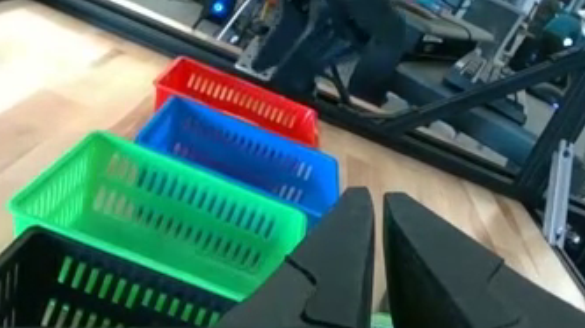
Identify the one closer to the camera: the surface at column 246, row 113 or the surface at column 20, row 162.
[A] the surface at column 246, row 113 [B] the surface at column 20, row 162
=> B
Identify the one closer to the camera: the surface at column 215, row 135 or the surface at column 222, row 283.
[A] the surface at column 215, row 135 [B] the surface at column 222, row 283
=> B
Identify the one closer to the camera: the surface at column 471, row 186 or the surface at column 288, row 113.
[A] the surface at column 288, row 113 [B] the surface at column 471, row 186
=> A
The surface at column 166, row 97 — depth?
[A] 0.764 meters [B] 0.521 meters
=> B
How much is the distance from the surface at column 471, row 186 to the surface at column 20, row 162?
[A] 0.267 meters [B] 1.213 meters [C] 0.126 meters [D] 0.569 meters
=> D
